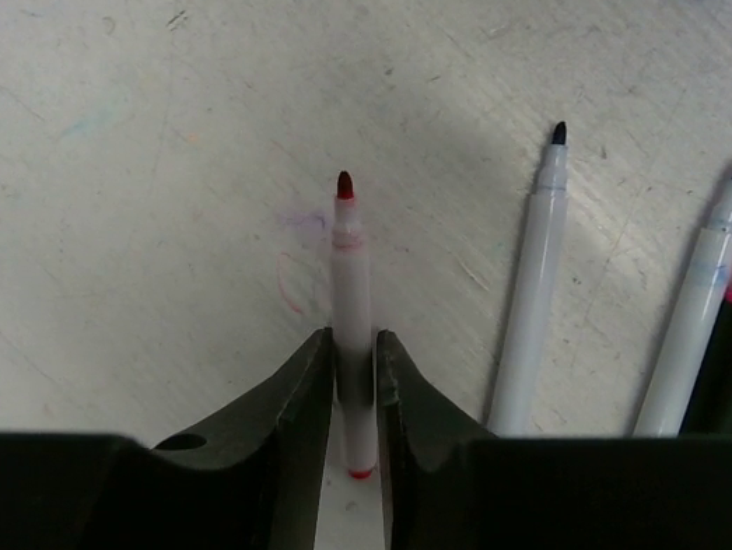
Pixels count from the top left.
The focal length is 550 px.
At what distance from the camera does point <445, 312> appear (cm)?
Estimated at 14.8 cm.
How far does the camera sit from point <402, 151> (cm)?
Point <402, 151> sits about 14.2 cm away.
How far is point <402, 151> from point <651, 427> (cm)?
It's about 9.6 cm.
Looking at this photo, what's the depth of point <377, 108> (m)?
Maybe 0.141 m.
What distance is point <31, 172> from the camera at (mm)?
160 mm or so.
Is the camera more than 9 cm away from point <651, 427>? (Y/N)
Y
